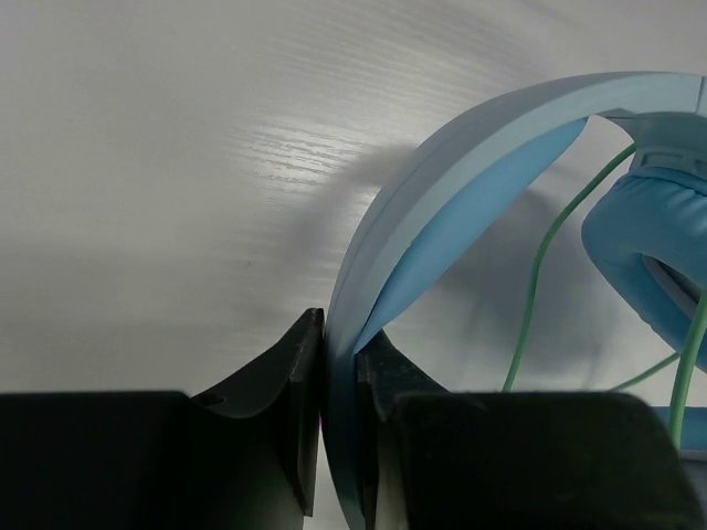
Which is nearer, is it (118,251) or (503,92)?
(118,251)

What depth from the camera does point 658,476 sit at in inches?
1.14

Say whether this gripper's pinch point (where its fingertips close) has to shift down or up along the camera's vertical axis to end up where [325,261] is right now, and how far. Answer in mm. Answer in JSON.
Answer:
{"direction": "up", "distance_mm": 21}

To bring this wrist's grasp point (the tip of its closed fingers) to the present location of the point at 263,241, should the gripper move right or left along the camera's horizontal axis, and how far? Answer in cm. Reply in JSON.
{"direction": "left", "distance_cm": 3.4}

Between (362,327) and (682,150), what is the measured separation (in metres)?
0.110

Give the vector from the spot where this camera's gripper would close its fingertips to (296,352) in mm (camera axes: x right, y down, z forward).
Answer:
(-8, 3, -47)

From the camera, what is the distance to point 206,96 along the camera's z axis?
0.173 meters

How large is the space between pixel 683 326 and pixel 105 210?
0.730 ft

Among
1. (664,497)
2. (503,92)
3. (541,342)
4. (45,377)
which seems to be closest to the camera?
(664,497)

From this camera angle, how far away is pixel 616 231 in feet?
0.504

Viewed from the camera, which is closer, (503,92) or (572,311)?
(503,92)

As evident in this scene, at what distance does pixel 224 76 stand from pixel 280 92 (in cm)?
2.3

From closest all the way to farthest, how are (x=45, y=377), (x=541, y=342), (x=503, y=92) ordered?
(x=45, y=377) → (x=503, y=92) → (x=541, y=342)

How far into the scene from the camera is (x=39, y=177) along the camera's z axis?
0.158 meters

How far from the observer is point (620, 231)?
15.3 centimetres

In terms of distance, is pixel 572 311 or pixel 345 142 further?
pixel 572 311

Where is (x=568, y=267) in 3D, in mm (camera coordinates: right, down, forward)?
(117, -2, 238)

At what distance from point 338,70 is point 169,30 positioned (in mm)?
69

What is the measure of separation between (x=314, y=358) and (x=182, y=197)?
0.102 metres

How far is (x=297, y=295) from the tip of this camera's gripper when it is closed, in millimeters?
48

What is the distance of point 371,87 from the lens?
7.65 inches

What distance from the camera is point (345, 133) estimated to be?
0.631 ft

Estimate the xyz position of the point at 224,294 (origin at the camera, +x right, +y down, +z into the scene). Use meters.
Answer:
(-0.056, 0.010, 0.182)

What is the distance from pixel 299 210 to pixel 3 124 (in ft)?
0.363

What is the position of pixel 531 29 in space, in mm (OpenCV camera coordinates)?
(89, -123, 218)

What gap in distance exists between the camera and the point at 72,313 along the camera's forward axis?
0.165 m

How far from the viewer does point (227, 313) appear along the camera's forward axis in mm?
183
